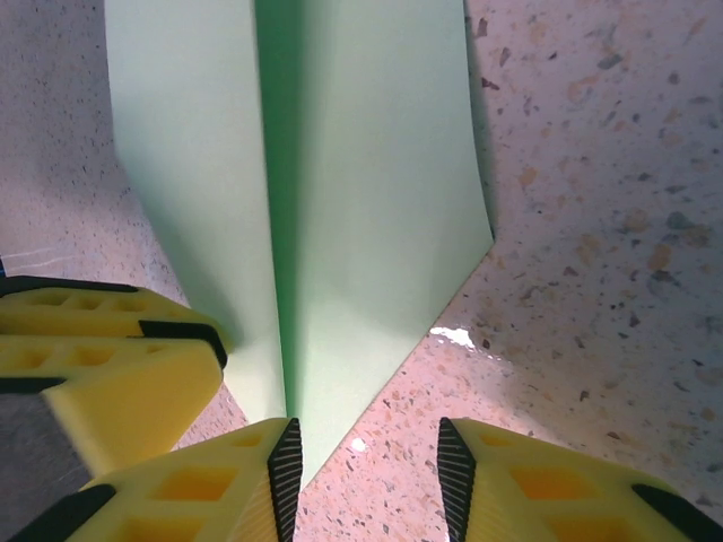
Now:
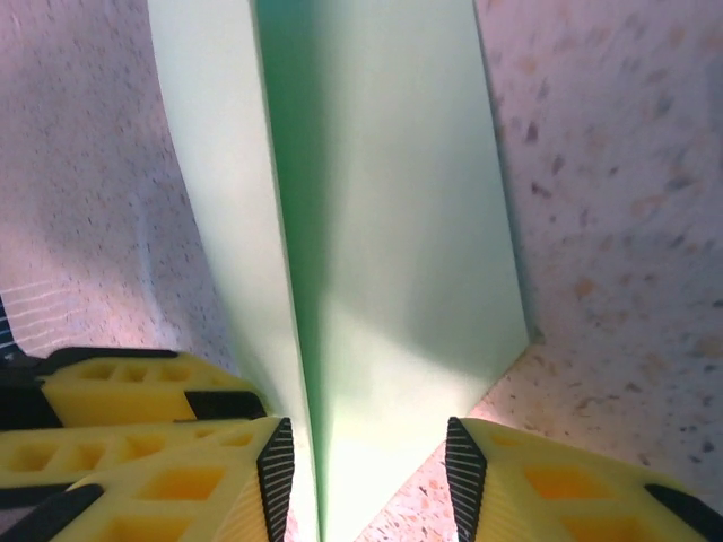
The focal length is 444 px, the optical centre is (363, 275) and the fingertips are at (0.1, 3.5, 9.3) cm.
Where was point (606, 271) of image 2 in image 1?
[546, 158]
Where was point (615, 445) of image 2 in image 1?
[555, 332]
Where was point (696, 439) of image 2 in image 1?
[624, 316]
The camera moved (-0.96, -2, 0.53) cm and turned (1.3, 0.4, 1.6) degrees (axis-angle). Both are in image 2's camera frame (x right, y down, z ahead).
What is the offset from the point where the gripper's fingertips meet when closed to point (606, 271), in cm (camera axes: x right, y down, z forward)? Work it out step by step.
Same point in image 1: (546, 158)
Lens distortion: small
With the camera's turn undone = (546, 158) rotated by (-1.3, -0.4, -1.6) degrees = (538, 164)
Shift in y = 164 − 271 = -107 px
Pixels from centre = 164 − 275 = -111 px
Depth = (focal length × move down − pixels from centre × move ahead) / shift = (444 × (-2) − (-111) × 0.53) / (-107) = (-888 − (-58.83)) / (-107) = -829.17 / (-107) = 7.7 cm
Right of the camera = (x − centre x) × depth / focal length = (606 − 363) × 7.7 / 444 = 4.2 cm
Down from the camera = (y − centre y) × depth / focal length = (271 − 275) × 7.7 / 444 = -0.1 cm
Offset = (right, down, depth) − fingertips = (4.2, -0.1, 7.7) − (0.1, 3.5, 9.3) = (4.1, -3.6, -1.6) cm
Between the fingers? no
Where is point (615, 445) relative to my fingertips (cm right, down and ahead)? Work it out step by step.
Same point in image 1: (555, 332)
Lens distortion: small
With the camera's turn undone = (555, 332) rotated by (-1.3, -0.4, -1.6) degrees = (554, 337)
Shift in y = 337 − 445 = -108 px
Pixels from centre = 337 − 275 = 62 px
Depth = (focal length × move down − pixels from centre × move ahead) / shift = (444 × (-2) − 62 × 0.53) / (-108) = (-888 − 32.86) / (-108) = -920.86 / (-108) = 8.5 cm
Right of the camera = (x − centre x) × depth / focal length = (615 − 363) × 8.5 / 444 = 4.8 cm
Down from the camera = (y − centre y) × depth / focal length = (445 − 275) × 8.5 / 444 = 3.3 cm
Offset = (right, down, depth) − fingertips = (4.8, 3.3, 8.5) − (0.1, 3.5, 9.3) = (4.7, -0.2, -0.8) cm
Between the fingers? maybe
